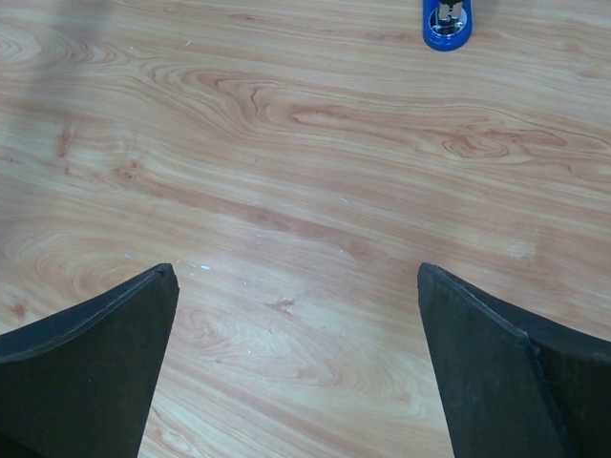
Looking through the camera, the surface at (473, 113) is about 312 mm away.
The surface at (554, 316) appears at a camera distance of 275 mm.
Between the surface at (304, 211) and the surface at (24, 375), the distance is 270 mm.
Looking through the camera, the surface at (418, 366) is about 289 mm away.
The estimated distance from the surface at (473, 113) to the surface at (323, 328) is 199 mm.
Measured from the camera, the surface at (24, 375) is 68 mm away.
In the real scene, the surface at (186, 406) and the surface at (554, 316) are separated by 279 mm, point to point.
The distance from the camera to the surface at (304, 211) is 331 mm.
